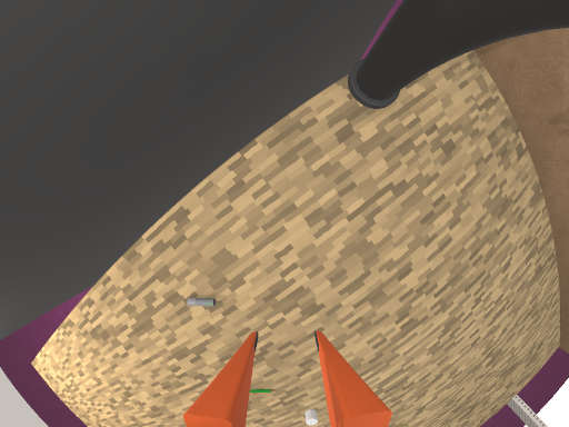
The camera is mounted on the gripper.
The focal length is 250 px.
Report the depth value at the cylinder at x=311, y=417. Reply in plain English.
Its depth is about 0.421 metres.

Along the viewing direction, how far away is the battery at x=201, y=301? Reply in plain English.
Its depth is about 0.402 metres.

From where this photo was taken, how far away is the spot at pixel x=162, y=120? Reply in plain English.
About 0.389 metres.

